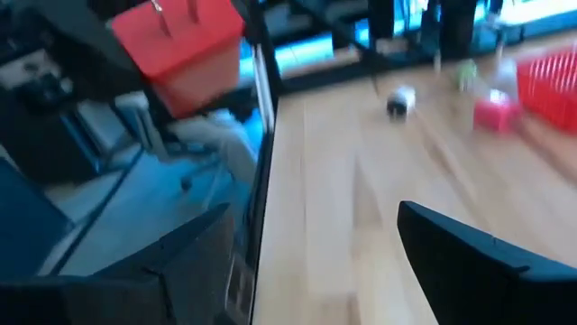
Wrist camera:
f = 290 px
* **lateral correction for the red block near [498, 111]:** right: 23.6 centimetres
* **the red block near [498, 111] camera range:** 35.1 centimetres
